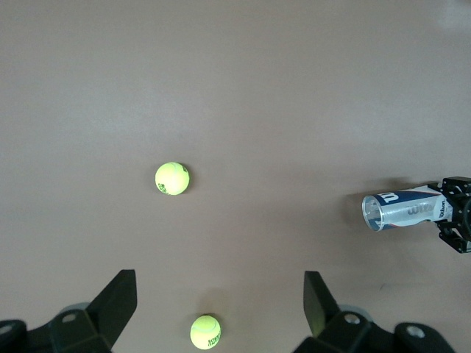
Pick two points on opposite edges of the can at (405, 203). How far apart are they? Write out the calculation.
True size ≈ 6.8 cm
Edges: (404, 190), (409, 225)
Apparent size = √((409 - 404)² + (225 - 190)²) = 35 px
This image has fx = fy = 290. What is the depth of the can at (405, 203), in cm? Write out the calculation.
Distance from the camera = focal length × true size / apparent size = 290 × 6.8 / 35 = 56.3 cm
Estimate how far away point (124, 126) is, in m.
0.60
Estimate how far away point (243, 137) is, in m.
0.61
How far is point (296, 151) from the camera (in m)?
0.62
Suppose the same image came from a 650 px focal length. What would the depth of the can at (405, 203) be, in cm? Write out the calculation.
Distance from the camera = focal length × true size / apparent size = 650 × 6.8 / 35 = 126.3 cm
